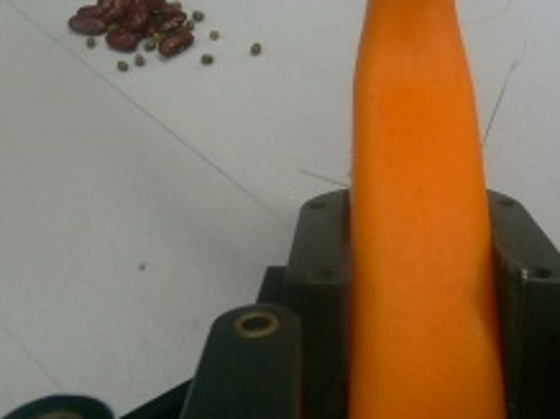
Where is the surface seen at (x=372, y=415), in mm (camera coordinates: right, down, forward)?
(13, 28, 75)

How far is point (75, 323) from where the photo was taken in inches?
7.94

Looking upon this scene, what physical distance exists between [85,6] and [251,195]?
0.136 metres

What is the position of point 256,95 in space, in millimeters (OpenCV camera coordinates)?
(-9, -50, 248)

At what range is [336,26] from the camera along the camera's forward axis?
268 mm

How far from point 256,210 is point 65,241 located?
0.071 meters

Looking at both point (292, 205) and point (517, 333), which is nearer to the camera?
point (517, 333)

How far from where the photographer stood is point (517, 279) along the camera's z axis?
73 mm

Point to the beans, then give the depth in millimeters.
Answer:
[131,19], 266 millimeters

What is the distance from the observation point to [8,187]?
23.1 cm

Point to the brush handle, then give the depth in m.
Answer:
(418, 215), 0.087 m

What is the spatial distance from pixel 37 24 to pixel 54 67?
0.030 m

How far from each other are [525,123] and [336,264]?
18.8 cm

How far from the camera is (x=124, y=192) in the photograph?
8.93 inches

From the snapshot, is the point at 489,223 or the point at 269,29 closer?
the point at 489,223

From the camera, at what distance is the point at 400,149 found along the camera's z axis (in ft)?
0.308

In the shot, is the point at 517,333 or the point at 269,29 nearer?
the point at 517,333

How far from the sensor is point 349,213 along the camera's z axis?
10.3 centimetres

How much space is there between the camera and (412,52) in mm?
110
